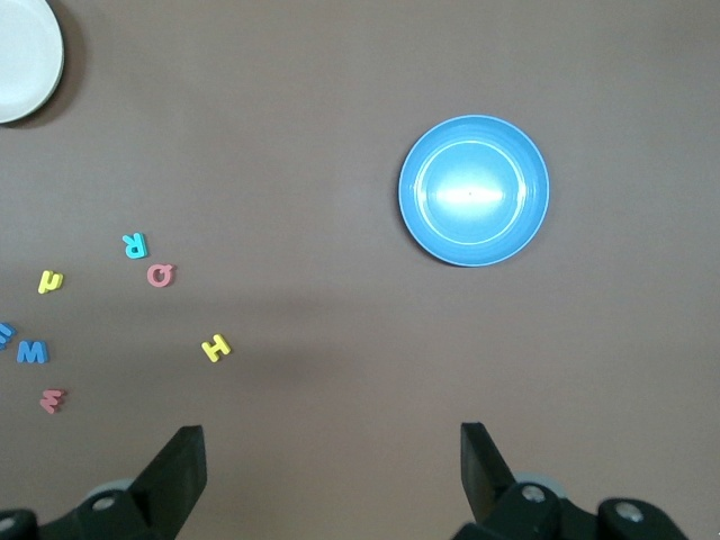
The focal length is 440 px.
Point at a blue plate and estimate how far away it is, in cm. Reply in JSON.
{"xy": [474, 174], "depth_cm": 58.4}
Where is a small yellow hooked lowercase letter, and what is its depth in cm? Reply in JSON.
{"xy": [51, 280], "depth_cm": 60.8}
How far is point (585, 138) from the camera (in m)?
0.585
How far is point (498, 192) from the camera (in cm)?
58.5
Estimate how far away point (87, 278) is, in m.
0.613
